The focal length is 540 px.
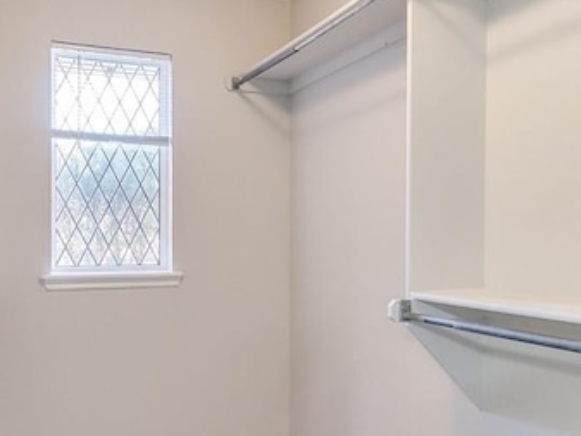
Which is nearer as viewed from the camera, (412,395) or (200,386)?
(412,395)

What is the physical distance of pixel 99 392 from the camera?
2.55 meters

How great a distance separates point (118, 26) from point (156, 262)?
120 centimetres

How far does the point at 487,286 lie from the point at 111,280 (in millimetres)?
1688

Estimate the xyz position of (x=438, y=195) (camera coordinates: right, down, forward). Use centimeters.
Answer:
(46, -6, 182)

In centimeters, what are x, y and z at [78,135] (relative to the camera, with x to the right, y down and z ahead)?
(-106, -41, 261)

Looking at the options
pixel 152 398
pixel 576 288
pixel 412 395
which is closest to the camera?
pixel 576 288

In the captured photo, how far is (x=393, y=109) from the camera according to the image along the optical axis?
7.68 ft

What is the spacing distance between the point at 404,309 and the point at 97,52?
1.95 meters

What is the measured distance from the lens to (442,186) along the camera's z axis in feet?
6.01

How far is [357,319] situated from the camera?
2528 mm

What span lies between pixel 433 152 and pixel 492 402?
846 mm

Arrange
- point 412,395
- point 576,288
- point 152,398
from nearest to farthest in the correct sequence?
point 576,288, point 412,395, point 152,398

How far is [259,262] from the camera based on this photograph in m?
2.99

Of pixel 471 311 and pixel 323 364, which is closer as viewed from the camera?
pixel 471 311

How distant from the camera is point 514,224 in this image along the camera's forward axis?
182 centimetres

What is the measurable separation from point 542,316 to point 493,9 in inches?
42.2

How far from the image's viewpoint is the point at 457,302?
160cm

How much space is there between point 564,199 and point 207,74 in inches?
72.7

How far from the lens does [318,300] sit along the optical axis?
2817 millimetres

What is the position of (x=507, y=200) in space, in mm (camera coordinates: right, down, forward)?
(673, -46, 1844)

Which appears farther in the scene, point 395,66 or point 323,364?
point 323,364

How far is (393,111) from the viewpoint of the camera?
92.1 inches
